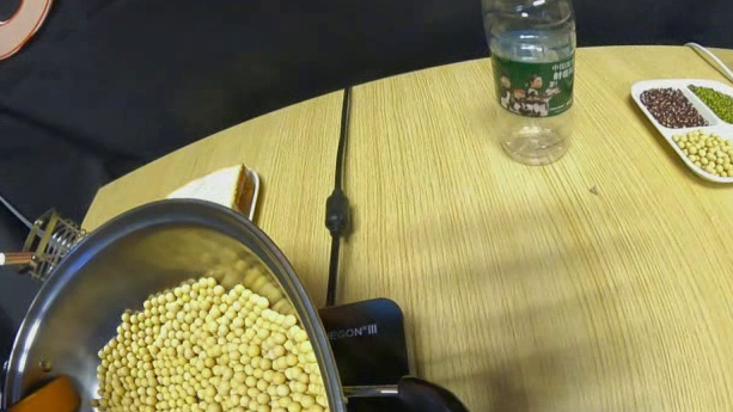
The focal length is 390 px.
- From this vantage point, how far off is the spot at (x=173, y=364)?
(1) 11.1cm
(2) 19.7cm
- (2) 19.7cm
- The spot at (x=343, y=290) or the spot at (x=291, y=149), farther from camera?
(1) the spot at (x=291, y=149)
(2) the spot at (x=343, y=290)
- (1) the spot at (x=291, y=149)
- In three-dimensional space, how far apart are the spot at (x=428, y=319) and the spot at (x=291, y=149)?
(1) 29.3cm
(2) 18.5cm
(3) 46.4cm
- (1) 29.3cm
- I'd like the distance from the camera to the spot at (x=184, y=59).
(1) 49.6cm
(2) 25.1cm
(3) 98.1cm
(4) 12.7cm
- (1) 49.6cm
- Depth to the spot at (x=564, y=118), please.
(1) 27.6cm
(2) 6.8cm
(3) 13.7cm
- (1) 27.6cm
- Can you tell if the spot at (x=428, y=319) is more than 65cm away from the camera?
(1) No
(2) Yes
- (1) No
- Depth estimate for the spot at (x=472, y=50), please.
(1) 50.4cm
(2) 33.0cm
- (1) 50.4cm
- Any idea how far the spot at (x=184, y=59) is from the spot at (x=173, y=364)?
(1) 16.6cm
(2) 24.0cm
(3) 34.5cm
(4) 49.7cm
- (4) 49.7cm
